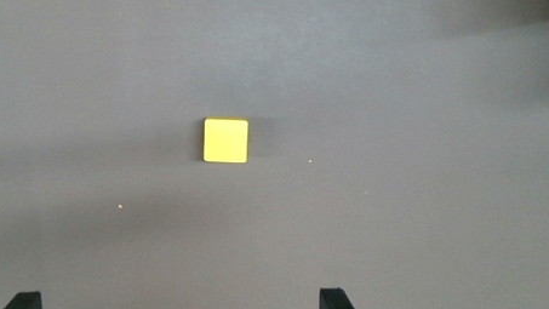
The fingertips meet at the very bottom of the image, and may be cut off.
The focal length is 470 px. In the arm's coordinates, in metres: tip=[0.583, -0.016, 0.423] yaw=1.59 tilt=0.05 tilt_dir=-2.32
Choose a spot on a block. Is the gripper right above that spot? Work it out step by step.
Block: at (226, 141)
Going straight down, the gripper lands at: (211, 152)
Offset right in the image ~ 0.016 m
Offset up in the image ~ 0.013 m
Image right, in the arm's axes = (cos(yaw), sin(yaw)) = (cos(1.59), sin(1.59)) = (-0.019, 1.000)
Image up, in the arm's axes = (-sin(yaw), cos(yaw)) = (-1.000, -0.019)
Move = offset right * image right + offset up * image up = 0.016 * (-0.019, 1.000) + 0.013 * (-1.000, -0.019) = (-0.013, 0.016) m
Target = tip + move = (0.583, -0.016) + (-0.013, 0.016) = (0.570, 0.000) m
Distance to move = sqrt((-0.013)**2 + 0.016**2) = 0.021 m
Lined up (within 0.02 m)? 0.021 >= 0.02, so no
